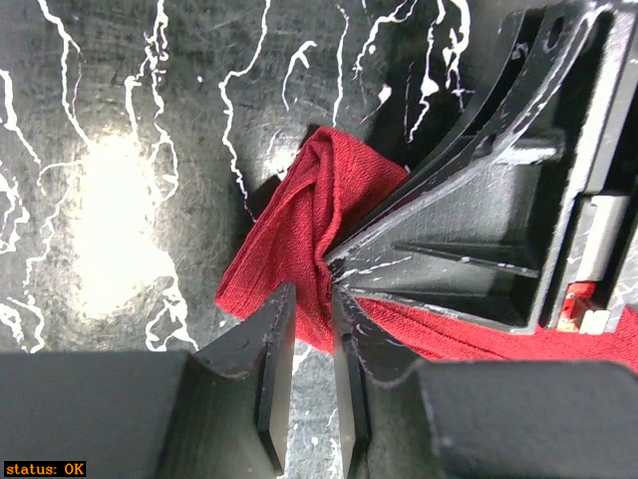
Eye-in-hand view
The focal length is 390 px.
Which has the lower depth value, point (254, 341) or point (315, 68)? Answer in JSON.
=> {"estimate": "point (254, 341)"}
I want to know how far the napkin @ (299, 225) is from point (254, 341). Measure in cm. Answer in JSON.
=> {"estimate_cm": 7.2}
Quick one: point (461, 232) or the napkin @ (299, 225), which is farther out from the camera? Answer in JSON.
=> {"estimate": "napkin @ (299, 225)"}
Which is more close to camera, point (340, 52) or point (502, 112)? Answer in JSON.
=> {"estimate": "point (502, 112)"}
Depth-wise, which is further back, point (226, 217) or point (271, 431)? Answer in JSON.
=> {"estimate": "point (226, 217)"}
